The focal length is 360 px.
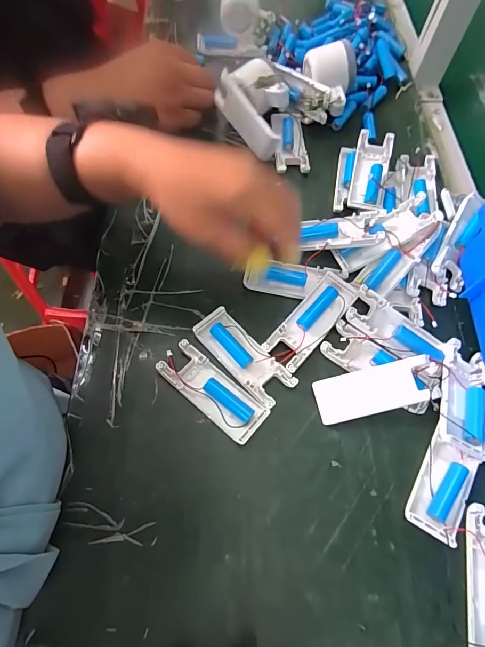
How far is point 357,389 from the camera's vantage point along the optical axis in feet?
1.033

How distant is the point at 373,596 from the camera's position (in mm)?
258

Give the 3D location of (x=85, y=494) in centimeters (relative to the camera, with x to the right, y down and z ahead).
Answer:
(-12.8, 14.0, 28.1)

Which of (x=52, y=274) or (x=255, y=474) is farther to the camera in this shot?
(x=52, y=274)

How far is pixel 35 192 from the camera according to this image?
299mm

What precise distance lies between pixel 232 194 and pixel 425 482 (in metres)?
0.281

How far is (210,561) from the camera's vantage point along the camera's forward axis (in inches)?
10.38

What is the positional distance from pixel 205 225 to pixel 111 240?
0.650 feet

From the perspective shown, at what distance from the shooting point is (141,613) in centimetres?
24.7

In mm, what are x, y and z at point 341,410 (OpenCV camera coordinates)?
(88, 78, 313)

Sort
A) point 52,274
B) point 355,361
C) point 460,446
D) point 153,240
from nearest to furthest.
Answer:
point 460,446 → point 355,361 → point 153,240 → point 52,274

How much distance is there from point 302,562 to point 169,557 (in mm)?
103

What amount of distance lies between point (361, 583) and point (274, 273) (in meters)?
0.279

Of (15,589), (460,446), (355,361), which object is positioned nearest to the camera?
(15,589)

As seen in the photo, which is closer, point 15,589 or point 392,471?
point 15,589

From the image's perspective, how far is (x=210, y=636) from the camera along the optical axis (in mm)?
242

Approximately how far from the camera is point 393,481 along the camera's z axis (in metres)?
0.297

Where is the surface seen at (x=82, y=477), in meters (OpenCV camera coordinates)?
(-0.133, 0.128, 0.287)

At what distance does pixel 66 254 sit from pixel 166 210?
1.490ft

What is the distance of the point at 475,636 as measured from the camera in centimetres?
24.4

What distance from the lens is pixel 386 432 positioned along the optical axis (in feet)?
1.045

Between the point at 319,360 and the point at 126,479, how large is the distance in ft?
0.667

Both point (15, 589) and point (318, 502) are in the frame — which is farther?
point (318, 502)
